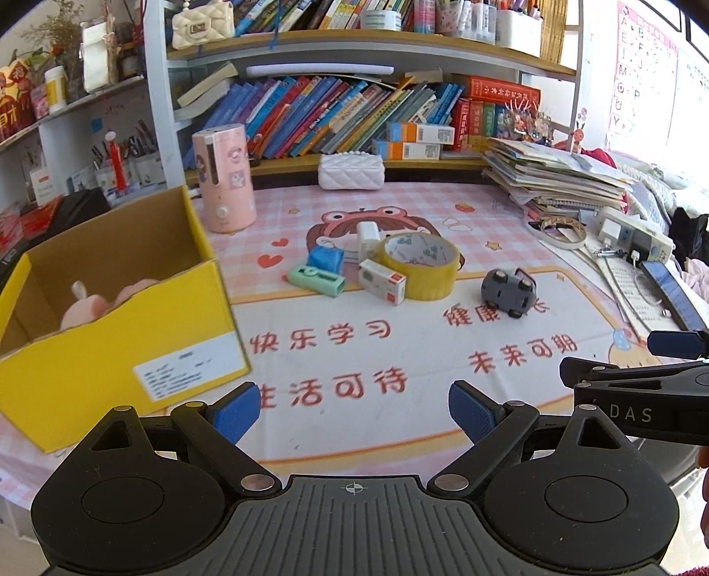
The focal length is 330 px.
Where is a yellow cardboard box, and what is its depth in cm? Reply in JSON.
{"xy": [115, 336], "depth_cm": 18.6}
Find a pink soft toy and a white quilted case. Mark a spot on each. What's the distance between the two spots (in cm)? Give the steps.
Pink soft toy: at (95, 305), depth ~ 23.0 cm
White quilted case: at (351, 170), depth ~ 57.8 cm
Gap in the image plane ~ 33.7 cm
Depth gap = 57.8 - 23.0 = 34.8 cm
Total distance = sqrt(gap in the image plane**2 + depth gap**2) = sqrt(33.7**2 + 34.8**2) = 48.4 cm
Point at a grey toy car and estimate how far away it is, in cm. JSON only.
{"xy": [508, 292], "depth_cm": 33.0}
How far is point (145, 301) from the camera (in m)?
0.188
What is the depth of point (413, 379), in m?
0.279
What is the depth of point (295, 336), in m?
0.317
